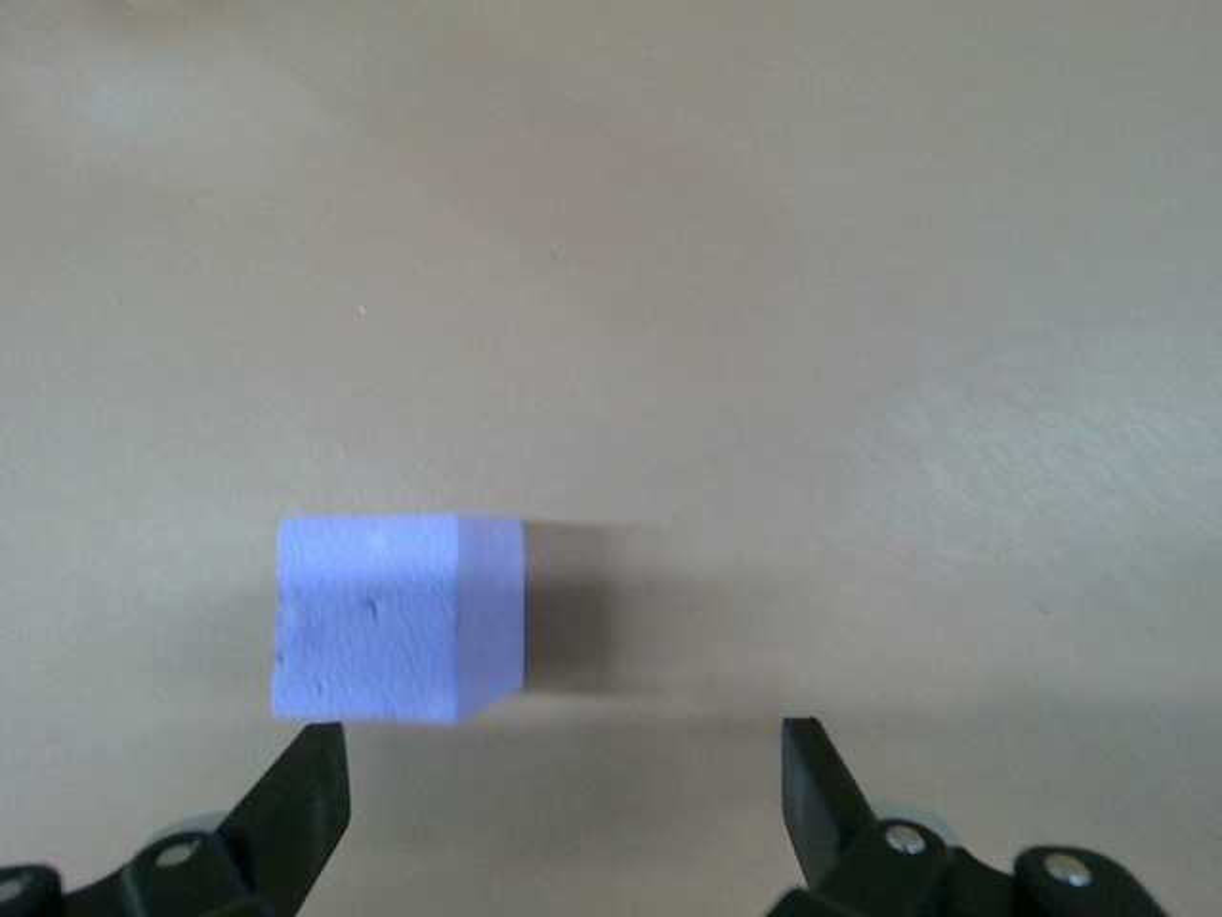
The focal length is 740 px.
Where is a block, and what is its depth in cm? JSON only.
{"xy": [401, 629], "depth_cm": 21.0}
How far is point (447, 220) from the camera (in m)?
0.283
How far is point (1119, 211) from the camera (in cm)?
23.5
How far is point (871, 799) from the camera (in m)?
0.233
